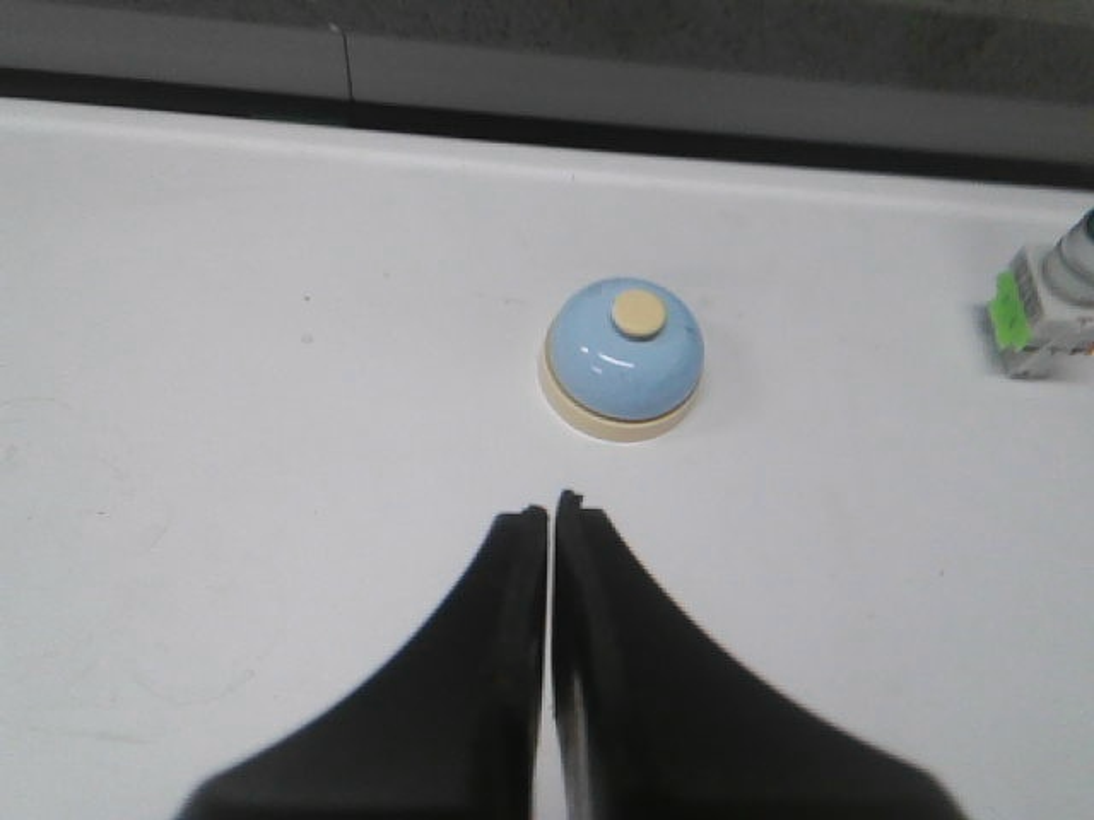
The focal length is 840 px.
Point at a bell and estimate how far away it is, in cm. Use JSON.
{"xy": [624, 357], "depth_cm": 30.1}
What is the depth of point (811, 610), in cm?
29.7
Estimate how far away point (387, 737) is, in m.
0.07
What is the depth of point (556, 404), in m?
0.32
